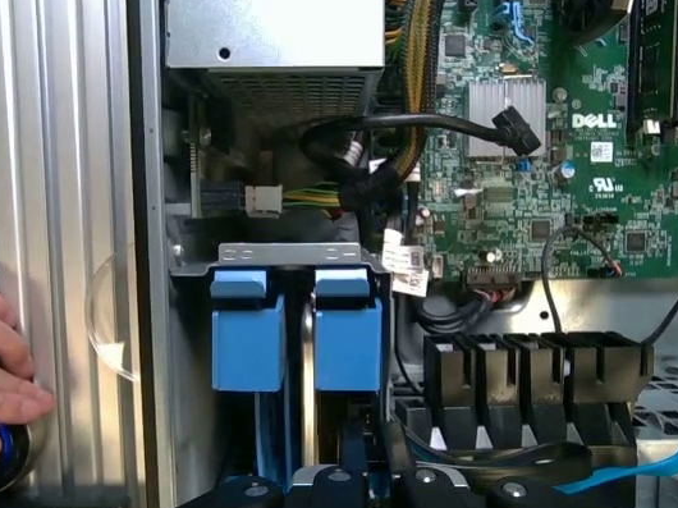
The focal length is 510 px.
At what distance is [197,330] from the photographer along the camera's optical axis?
17.0 cm

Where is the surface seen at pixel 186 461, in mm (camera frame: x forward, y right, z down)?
(172, -52, 71)

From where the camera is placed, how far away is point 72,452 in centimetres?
32.7

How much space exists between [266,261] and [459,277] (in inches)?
6.81

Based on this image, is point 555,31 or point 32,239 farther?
point 32,239

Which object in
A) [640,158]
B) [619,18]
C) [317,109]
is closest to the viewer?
[317,109]

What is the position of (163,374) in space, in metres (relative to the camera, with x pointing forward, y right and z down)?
(0.147, -0.051, 0.035)

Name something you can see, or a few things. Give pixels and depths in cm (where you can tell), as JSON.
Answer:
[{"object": "green motherboard", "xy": [614, 178], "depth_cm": 30.1}, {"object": "blue ring", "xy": [7, 447]}, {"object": "black finned block", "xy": [527, 374], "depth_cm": 23.1}, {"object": "disk", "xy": [347, 339], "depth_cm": 16.2}]

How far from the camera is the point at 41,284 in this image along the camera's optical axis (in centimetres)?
31.8

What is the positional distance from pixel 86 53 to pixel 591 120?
0.31m

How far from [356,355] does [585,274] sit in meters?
0.20

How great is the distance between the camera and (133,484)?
1.079ft

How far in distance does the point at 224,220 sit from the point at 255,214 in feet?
0.07

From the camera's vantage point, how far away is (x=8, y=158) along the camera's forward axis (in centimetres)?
31.0

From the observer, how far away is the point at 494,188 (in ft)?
0.98

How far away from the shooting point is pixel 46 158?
31.1 cm

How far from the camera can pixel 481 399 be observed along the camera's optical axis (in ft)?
0.76

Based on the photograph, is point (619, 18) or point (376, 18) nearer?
point (376, 18)
